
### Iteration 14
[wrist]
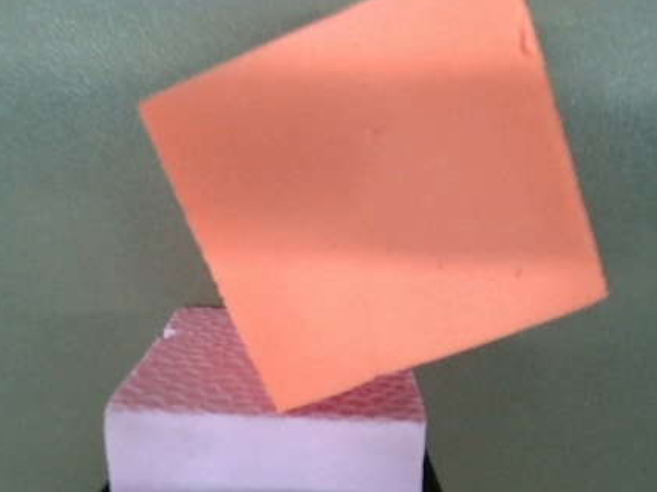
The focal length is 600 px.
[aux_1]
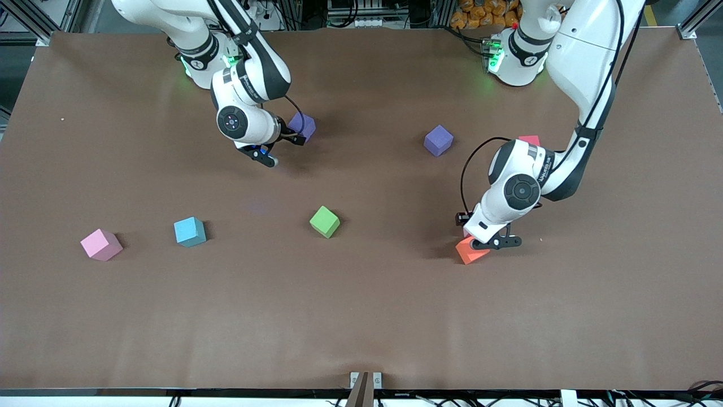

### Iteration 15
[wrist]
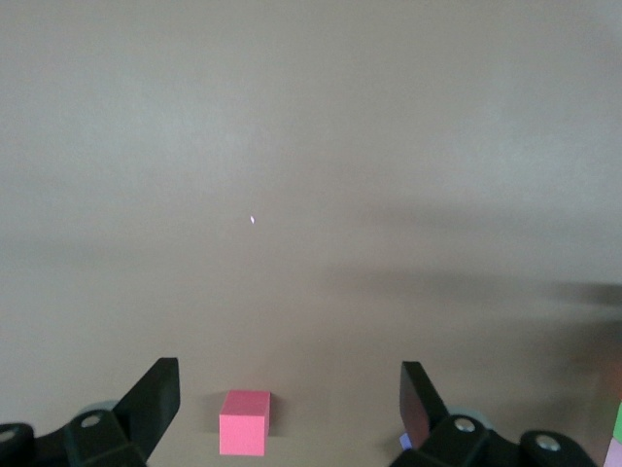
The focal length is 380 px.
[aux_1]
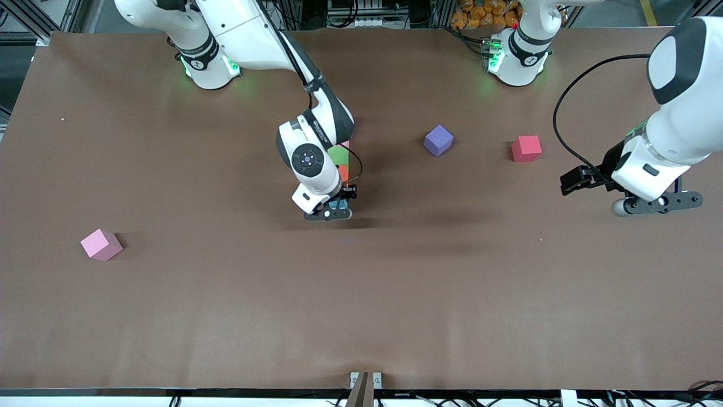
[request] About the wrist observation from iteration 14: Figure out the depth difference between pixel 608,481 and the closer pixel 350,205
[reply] 3.2 inches
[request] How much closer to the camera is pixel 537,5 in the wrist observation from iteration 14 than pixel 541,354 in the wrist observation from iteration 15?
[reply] 15.7 inches
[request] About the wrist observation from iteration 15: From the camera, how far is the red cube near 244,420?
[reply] 19.5 inches
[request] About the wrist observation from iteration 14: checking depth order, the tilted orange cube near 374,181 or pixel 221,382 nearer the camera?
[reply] the tilted orange cube near 374,181
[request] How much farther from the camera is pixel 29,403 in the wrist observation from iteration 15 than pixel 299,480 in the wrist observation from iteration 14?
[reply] 17.2 inches
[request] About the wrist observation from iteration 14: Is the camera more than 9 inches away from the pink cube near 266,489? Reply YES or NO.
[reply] NO
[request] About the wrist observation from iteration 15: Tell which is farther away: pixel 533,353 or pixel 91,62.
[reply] pixel 533,353
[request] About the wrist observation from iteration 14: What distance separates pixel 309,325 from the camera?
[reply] 4.0 inches
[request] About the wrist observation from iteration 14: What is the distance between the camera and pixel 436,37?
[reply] 3.6 inches
